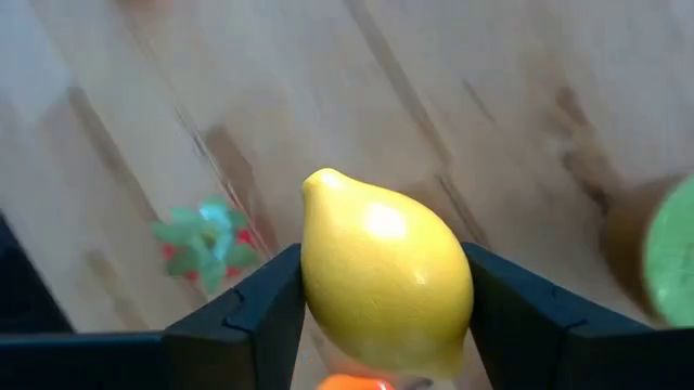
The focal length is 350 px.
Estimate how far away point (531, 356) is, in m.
0.068
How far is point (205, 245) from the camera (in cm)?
13.0
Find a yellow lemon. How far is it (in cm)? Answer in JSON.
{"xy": [387, 284], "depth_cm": 7.8}
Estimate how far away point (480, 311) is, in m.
0.087
